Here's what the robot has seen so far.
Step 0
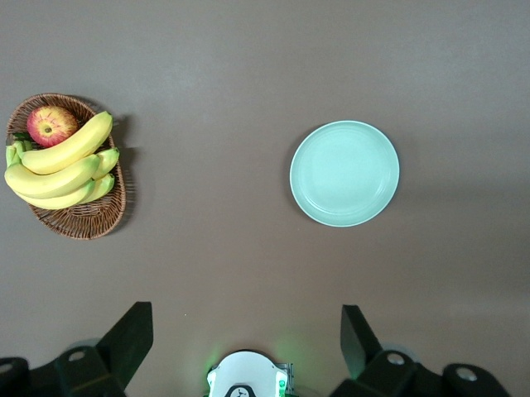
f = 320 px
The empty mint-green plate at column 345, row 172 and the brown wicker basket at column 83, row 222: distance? 532 mm.
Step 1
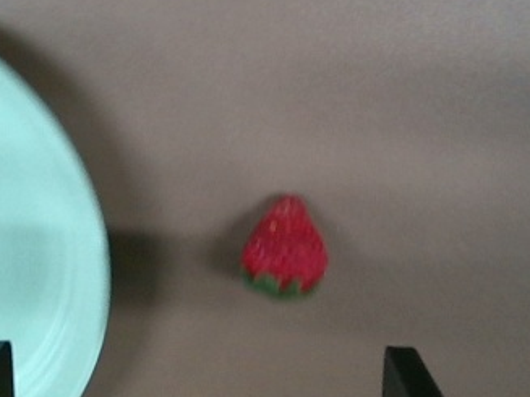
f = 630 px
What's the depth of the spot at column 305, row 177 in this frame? 240 mm.
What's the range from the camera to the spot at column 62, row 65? 224 mm.
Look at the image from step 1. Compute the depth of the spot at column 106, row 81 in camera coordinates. 226 mm.
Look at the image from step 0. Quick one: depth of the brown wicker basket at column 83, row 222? 652 mm.
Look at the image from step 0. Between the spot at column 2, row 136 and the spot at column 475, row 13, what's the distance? 882 mm.
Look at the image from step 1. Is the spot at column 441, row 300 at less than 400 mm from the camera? Yep.
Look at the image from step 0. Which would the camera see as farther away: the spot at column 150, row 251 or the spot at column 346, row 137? The spot at column 150, row 251.
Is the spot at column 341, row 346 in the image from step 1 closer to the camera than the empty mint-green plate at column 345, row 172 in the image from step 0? Yep.
